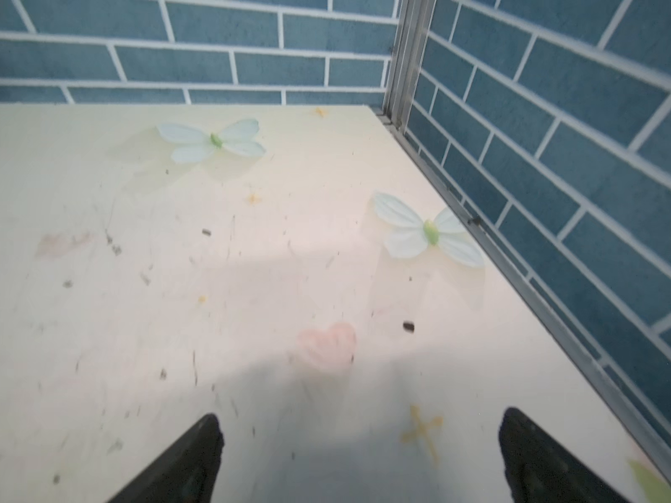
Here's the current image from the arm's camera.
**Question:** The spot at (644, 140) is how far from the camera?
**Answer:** Roughly 187 millimeters.

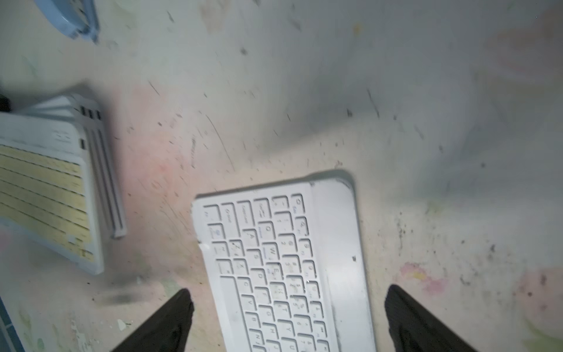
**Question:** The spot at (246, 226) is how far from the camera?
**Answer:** Roughly 182 millimeters.

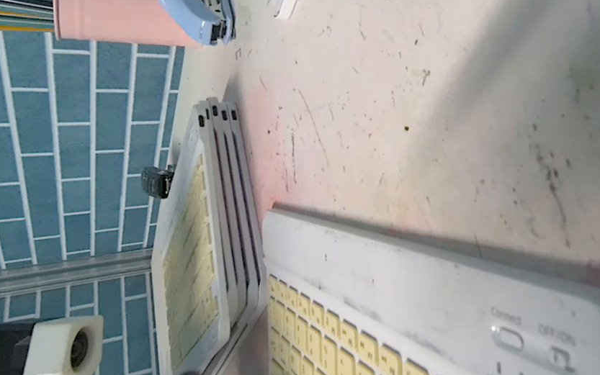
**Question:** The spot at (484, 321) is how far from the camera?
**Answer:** Roughly 133 millimeters.

